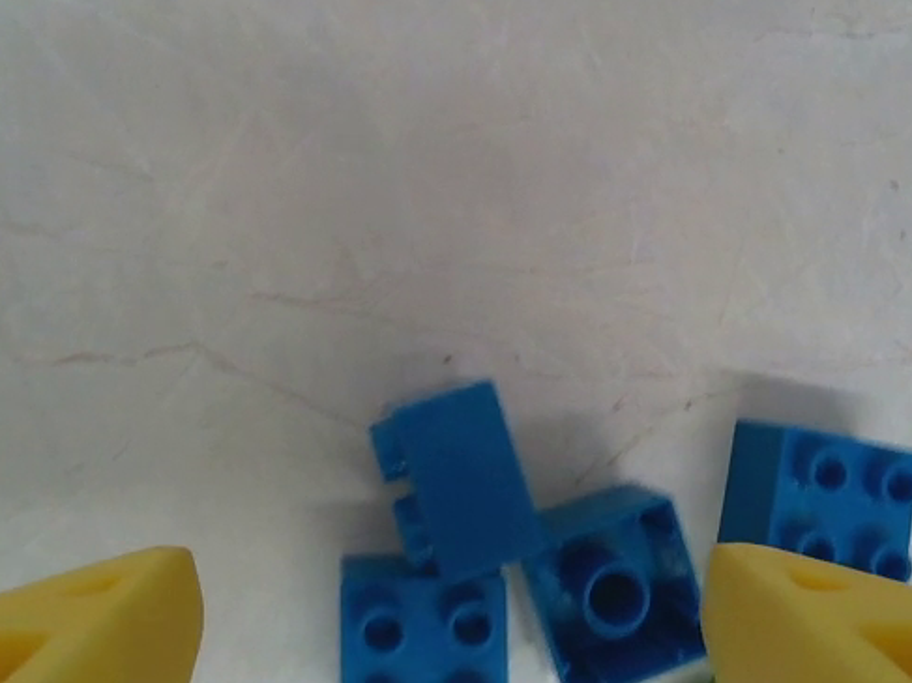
Prompt: Relative to the blue lego seen at <424, 637>, how far left/right, up/down and forward/back is the blue brick seen at <615, 594>, using the camera's directions? (in meters)
Response: right by 0.037, then up by 0.005, then forward by 0.008

Prompt: Fingers open to 0.054 m. Is the blue brick seen at <615, 594> narrow enough for them? Reply YES or NO.
Response: YES

